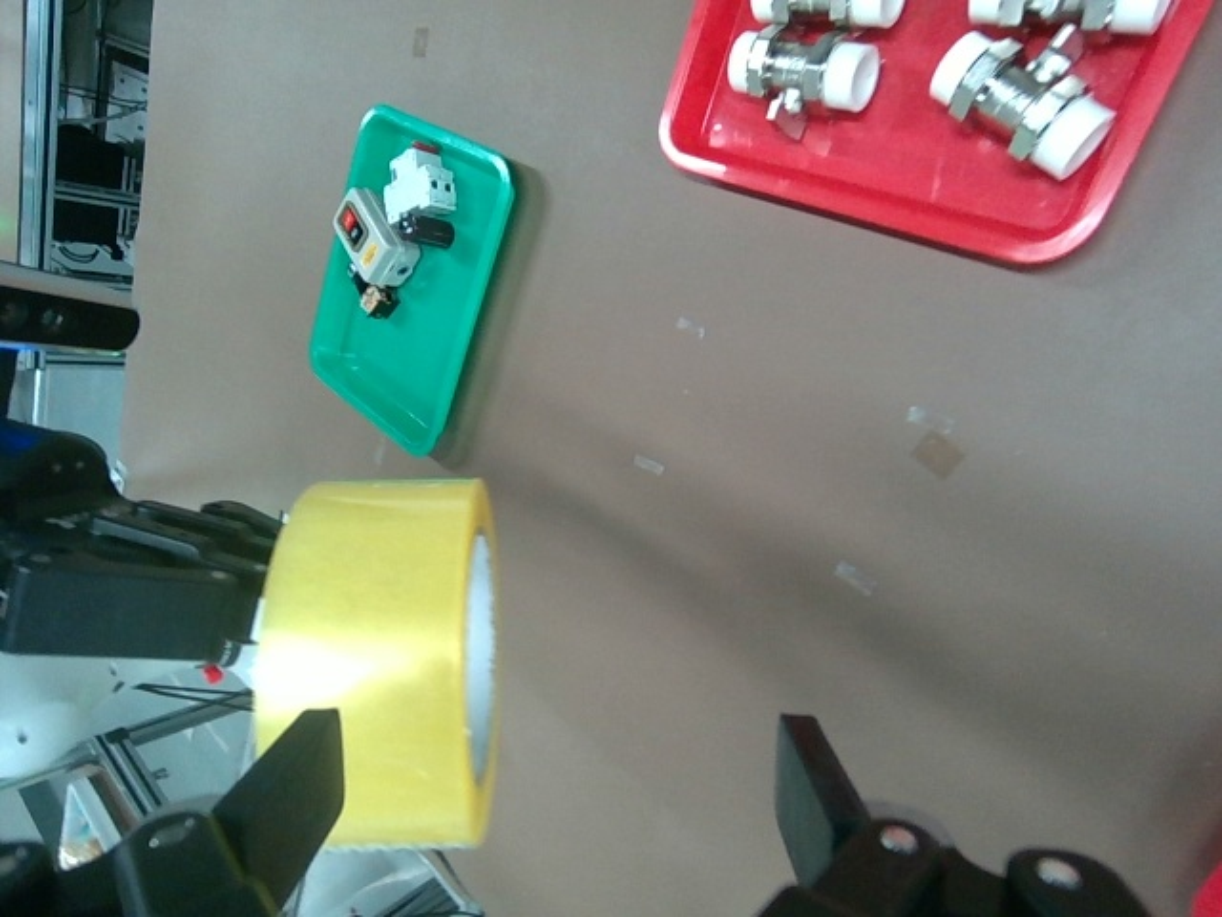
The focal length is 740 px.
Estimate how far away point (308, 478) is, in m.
1.024
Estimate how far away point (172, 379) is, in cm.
126.4
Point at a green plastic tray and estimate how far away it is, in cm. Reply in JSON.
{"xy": [396, 367], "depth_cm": 87.6}
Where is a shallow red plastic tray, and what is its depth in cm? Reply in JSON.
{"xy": [898, 167], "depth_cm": 51.7}
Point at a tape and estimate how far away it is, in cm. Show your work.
Location: (379, 597)
Endpoints: (375, 484), (375, 843)
Span in pixels = 843 - 484 = 359 px
Actual span ≈ 11.1 cm
Distance = focal length × actual span / span in pixels = 740 × 11.1 / 359 = 22.9 cm
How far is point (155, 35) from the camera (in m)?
1.201
